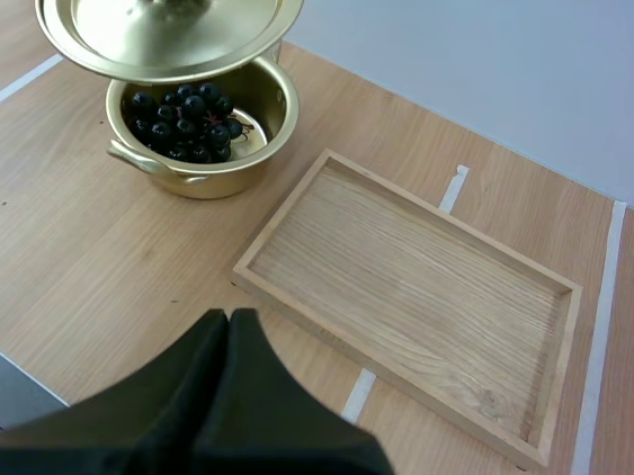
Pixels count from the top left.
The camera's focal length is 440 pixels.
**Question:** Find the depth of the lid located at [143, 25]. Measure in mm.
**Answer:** 265

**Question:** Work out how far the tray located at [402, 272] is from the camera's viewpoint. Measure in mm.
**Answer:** 383

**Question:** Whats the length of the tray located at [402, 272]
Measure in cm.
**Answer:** 26.0

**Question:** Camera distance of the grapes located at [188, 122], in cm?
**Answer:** 38.2

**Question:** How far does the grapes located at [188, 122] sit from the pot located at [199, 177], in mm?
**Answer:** 63

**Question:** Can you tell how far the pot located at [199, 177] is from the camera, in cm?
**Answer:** 34.9

